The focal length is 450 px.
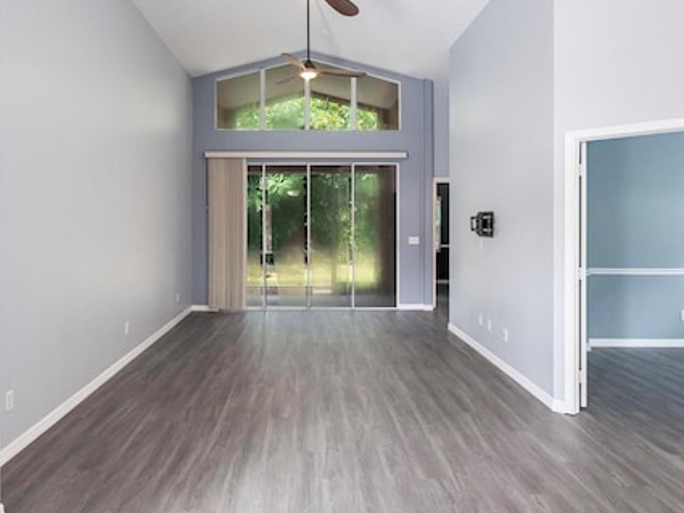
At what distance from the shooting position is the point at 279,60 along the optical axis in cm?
738

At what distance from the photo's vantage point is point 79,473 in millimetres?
2599

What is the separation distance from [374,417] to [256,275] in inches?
185

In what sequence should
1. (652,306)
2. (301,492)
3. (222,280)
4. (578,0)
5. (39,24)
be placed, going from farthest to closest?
(222,280) → (652,306) → (578,0) → (39,24) → (301,492)

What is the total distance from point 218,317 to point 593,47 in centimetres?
592

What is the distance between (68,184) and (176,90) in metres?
3.60

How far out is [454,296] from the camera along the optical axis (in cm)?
617

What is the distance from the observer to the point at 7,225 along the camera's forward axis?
2678 millimetres

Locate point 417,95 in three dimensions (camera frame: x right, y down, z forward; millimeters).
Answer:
(1285, -2801, 7762)

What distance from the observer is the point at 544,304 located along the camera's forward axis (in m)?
3.84

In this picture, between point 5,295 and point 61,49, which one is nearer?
point 5,295

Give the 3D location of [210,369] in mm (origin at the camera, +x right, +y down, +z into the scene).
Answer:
(-1353, 1134, 4558)

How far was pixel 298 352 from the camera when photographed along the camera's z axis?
205 inches

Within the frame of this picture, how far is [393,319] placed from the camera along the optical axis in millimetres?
7147

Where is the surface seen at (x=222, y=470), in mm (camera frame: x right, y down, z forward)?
(-713, 1258, 2688)

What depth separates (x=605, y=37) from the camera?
342cm

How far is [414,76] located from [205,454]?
6817 millimetres

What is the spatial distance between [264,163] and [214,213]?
122cm

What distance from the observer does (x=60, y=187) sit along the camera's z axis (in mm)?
3283

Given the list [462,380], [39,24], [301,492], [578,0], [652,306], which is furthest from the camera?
[652,306]

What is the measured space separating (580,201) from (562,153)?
1.32ft

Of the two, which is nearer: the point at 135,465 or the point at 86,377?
the point at 135,465

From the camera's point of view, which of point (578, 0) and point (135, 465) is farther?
point (578, 0)
